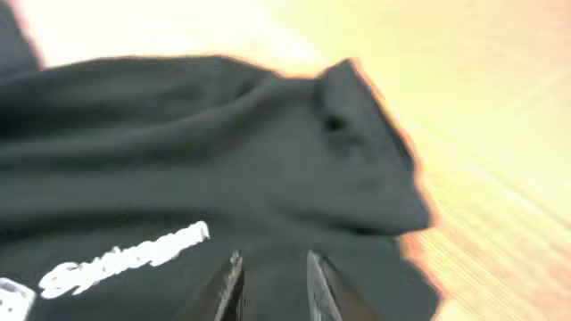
How far does the camera sit from the surface at (302, 28)? Roughly is fine.
Answer:
Approx. 272 mm.
Which lies at the greater depth: the surface at (233, 142) or the white lettering near (125, 254)?
Answer:
The surface at (233, 142).
Tell me the distance from the camera to the surface at (59, 226). Roughly is fine.
Answer:
Approx. 130 mm.
For this image, determine the depth of the surface at (451, 129). Roughly is fine.
Answer:
Approx. 246 mm.
For this image, is the camera closer to the surface at (65, 218) or not, when compared with the surface at (549, 274)? True or false?
Answer:
True.
The surface at (302, 28) is how far from the white lettering near (125, 254)? Roughly is fine.
Answer:
Approx. 236 mm.
